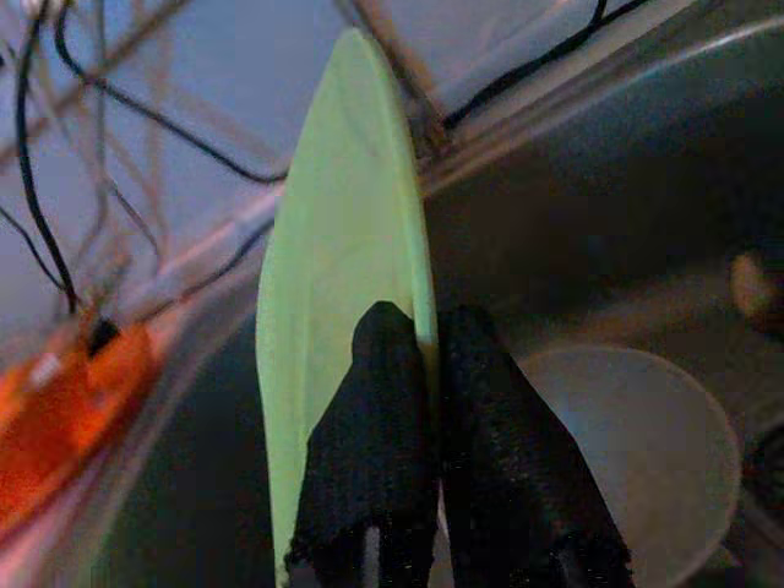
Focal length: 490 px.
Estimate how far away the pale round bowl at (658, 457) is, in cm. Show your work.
Actual span ≈ 14.3 cm
Edges: (601, 346), (709, 555)
Span in the image = √((709 − 601)² + (555 − 346)²) = 235 px
Depth = focal length × actual span / span in the image = 490 × 14.3 / 235 = 29.8 cm
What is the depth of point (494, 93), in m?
0.381
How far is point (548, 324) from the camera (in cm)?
40.0
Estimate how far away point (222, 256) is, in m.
0.466
